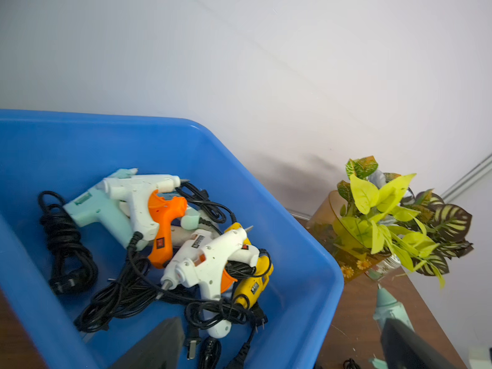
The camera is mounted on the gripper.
Suppose the lens faces south horizontally: is the storage box at (41,151) more to the east or west of the image centre? East.
With left and right reversed by mistake, which of the white glue gun at (197,264) or the mint glue gun at (93,207) would be picked as 'the one on the right'? The mint glue gun.
If the photo were rotated 90 degrees counterclockwise, would the white glue gun at (197,264) appear above or below the mint glue gun at (93,207)? Above.
